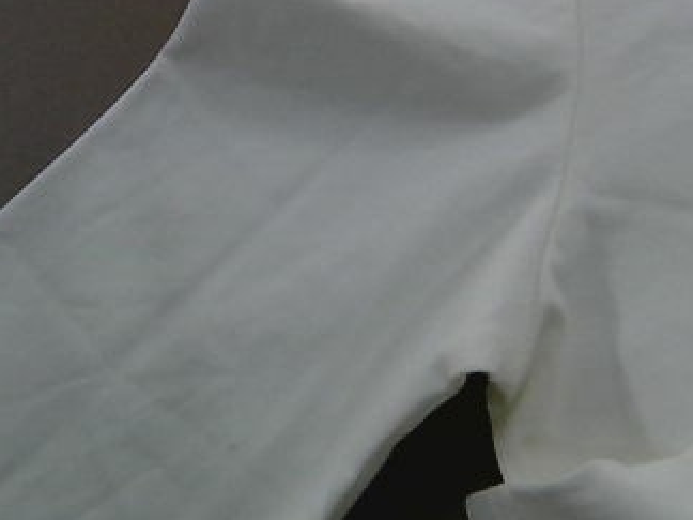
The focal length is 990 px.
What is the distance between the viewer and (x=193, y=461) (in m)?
0.272

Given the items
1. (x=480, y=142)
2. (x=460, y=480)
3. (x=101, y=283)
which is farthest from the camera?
(x=101, y=283)

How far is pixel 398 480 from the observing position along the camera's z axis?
0.257 m

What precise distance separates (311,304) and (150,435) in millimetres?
58

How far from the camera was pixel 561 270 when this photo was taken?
25.9cm

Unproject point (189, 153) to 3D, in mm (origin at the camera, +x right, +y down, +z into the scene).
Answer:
(-48, -33, 298)

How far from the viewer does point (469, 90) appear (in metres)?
0.279

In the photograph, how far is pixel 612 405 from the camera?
0.246 metres

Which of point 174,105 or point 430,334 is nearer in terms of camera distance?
point 430,334

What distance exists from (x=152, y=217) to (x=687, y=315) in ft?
0.501

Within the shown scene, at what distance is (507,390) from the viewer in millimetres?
253

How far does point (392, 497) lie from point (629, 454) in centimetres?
5.9

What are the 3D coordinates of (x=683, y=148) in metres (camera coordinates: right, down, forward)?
(0.088, -0.029, 0.258)

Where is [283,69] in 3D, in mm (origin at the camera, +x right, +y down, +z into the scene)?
(-19, -58, 297)

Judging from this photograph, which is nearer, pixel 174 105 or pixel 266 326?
pixel 266 326

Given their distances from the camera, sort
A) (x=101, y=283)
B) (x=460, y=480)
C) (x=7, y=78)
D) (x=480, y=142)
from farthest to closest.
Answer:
(x=7, y=78) > (x=101, y=283) > (x=480, y=142) > (x=460, y=480)

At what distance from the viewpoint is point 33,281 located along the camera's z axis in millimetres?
302

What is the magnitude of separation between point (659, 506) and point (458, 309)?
6.7cm

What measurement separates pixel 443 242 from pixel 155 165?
0.307ft

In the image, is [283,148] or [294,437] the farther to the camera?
[283,148]

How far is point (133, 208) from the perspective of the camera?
0.299 meters

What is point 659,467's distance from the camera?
0.239 metres

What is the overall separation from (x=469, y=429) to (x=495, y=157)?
0.073m
